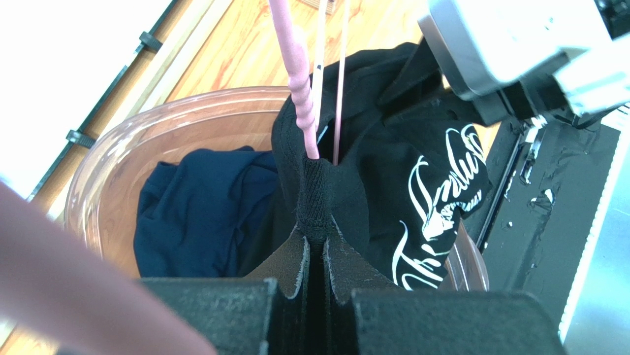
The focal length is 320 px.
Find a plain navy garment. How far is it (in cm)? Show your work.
Location: (199, 207)
Endpoints: (137, 211), (267, 211)
Apparent size = 267 - 137 = 130 px
Real size ~ 13.2 cm
Distance from the camera = focal length * real size / apparent size = 320 * 13.2 / 130 = 32.5 cm
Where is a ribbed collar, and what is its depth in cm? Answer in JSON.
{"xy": [323, 196], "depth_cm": 12.1}
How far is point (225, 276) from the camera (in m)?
0.351
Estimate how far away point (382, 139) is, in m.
0.252
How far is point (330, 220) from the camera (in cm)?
12.2
